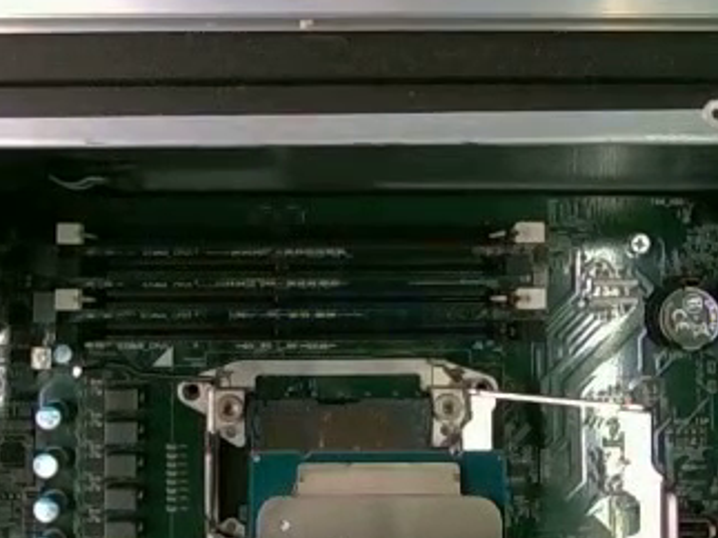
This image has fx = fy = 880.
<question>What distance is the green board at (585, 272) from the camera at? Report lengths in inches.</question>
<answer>11.5 inches</answer>
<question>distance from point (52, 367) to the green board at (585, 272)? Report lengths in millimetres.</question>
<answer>176 millimetres</answer>
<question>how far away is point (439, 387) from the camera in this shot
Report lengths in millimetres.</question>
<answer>284 millimetres</answer>
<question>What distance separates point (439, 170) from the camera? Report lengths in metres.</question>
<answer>0.258 metres</answer>
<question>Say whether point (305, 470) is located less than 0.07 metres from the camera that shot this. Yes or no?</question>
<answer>No</answer>
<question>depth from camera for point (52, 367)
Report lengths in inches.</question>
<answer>11.1 inches</answer>
